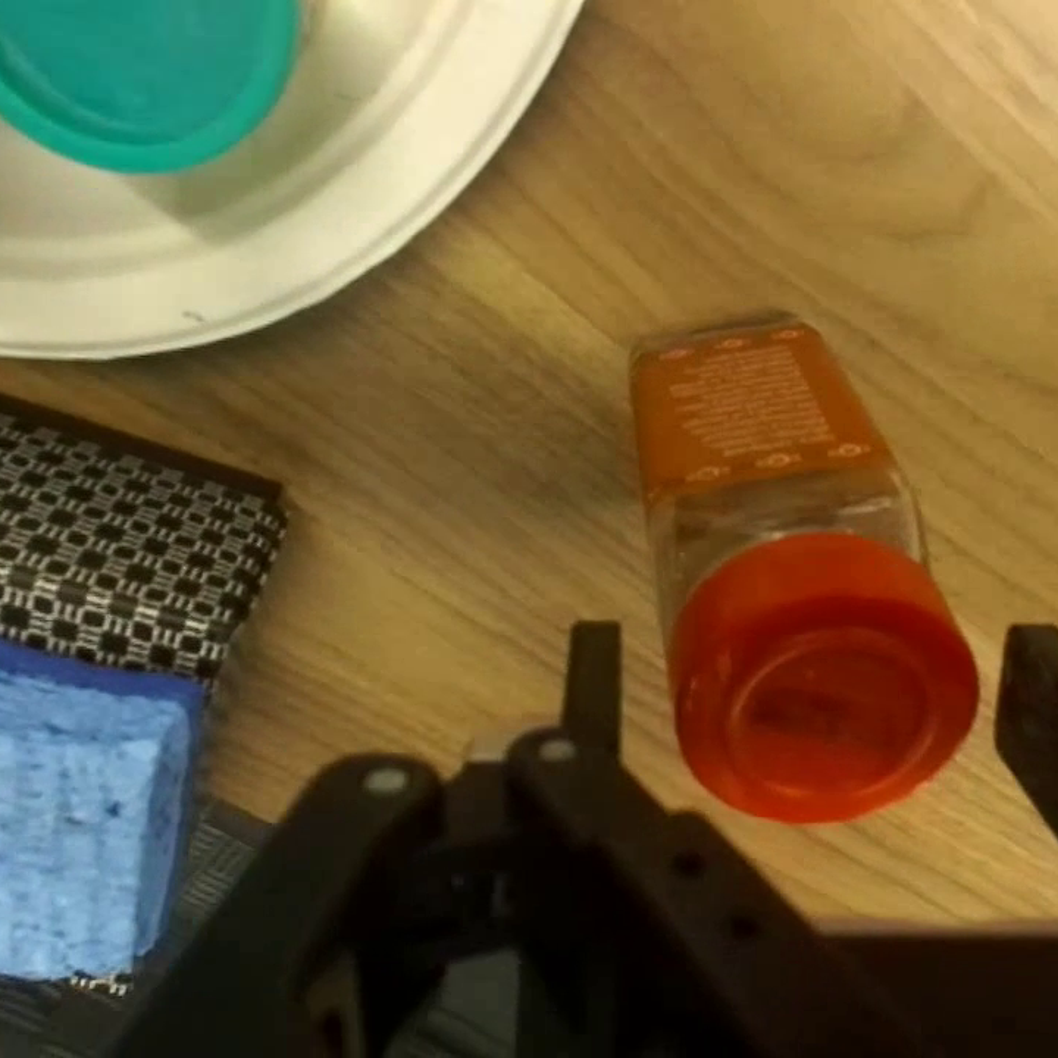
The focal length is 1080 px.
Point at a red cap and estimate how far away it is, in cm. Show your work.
Location: (822, 663)
Endpoints: (681, 744), (948, 611)
Span in pixels = sqrt((948 - 681)**2 + (744 - 611)**2) = 298 px
True span ~ 4.1 cm
Depth = focal length * true span / span in pixels = 1080 * 4.1 / 298 = 14.9 cm
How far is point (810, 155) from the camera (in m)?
0.216
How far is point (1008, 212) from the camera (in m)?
0.224
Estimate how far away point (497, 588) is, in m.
0.266
